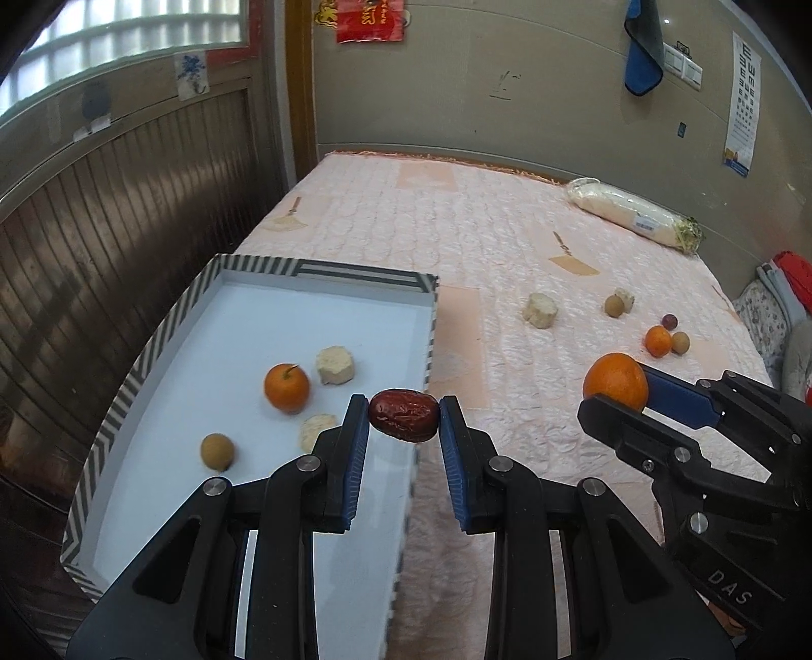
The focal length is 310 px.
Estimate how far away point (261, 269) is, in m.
0.275
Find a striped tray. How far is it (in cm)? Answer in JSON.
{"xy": [153, 351], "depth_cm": 19.6}
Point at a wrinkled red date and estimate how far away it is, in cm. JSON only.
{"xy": [402, 415], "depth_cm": 11.2}
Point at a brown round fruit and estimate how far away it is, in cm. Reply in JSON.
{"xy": [217, 451], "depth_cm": 16.2}
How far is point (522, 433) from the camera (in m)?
0.204
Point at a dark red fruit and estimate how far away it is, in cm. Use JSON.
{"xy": [669, 321], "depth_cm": 28.1}
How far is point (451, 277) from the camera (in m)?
0.316
